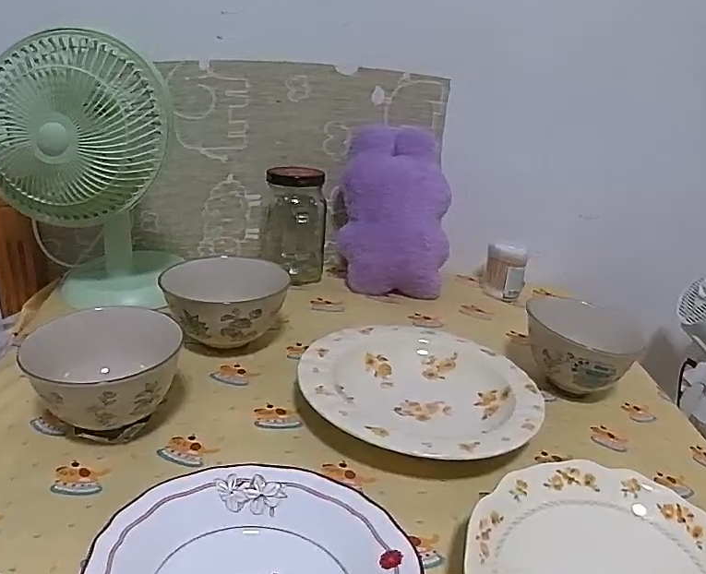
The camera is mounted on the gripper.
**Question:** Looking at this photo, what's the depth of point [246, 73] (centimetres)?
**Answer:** Roughly 70.0 cm

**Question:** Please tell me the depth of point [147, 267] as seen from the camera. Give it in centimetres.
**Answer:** Roughly 67.2 cm

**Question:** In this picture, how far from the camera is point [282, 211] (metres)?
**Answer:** Roughly 0.681 m

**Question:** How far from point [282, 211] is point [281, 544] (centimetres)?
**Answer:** Roughly 44.9 cm

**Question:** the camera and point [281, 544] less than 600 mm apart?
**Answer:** Yes

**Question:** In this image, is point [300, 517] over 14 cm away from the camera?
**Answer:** Yes

